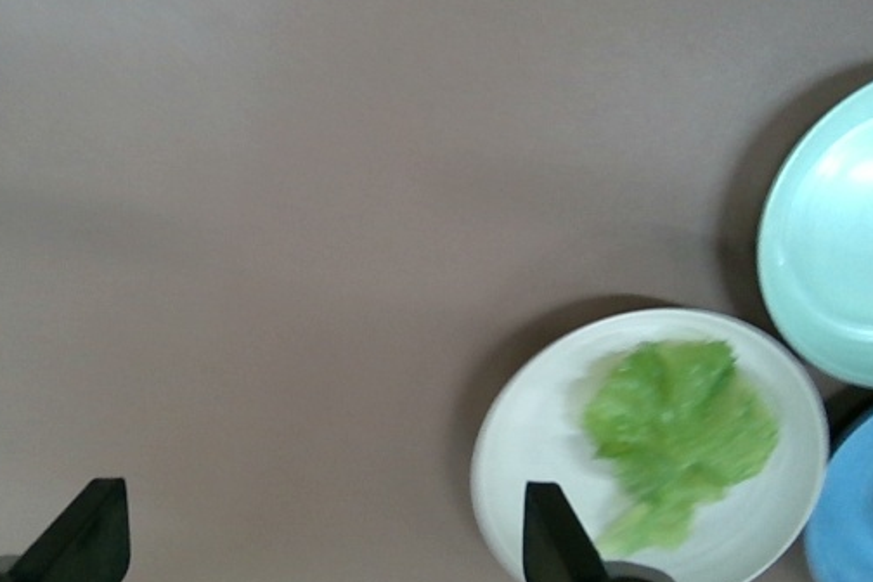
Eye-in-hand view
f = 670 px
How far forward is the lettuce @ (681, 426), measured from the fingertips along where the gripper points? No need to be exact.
27 cm
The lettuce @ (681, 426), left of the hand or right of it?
right
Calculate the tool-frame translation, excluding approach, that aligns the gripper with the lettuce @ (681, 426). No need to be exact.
21 cm to the right and 7 cm down
